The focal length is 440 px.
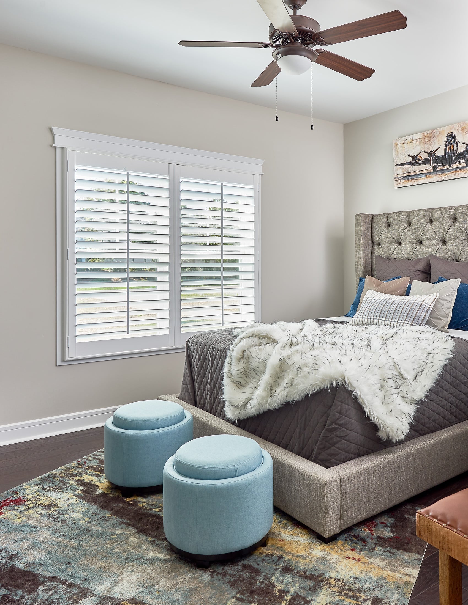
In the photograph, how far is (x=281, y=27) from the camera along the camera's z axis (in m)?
1.97

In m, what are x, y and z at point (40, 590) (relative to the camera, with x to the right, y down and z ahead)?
(-0.67, 0.99, 1.50)

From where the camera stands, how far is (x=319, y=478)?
1.74 meters

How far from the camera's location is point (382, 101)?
3.96m

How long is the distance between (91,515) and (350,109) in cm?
397

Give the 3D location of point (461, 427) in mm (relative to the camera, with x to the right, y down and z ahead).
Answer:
(1197, 659, 2295)

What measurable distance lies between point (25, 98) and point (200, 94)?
1.42 meters

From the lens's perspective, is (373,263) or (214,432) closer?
(214,432)

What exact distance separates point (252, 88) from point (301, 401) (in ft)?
9.27

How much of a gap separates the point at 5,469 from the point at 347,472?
1.96 m

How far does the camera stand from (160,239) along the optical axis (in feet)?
11.6

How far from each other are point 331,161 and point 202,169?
1603 millimetres

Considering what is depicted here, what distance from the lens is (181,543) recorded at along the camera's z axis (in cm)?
163

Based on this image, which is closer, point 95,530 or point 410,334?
point 95,530

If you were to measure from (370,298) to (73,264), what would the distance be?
2.18 m

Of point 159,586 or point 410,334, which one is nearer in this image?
point 159,586

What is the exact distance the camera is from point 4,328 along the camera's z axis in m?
2.95

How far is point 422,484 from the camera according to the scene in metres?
2.10

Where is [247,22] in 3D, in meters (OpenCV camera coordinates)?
(0.08, -1.70, 2.64)

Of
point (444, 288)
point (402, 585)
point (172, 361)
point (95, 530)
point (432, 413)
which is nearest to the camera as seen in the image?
point (402, 585)

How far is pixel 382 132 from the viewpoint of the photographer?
4.26 m

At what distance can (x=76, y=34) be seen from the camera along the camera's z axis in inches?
109

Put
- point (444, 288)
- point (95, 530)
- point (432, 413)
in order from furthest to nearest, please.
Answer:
point (444, 288)
point (432, 413)
point (95, 530)
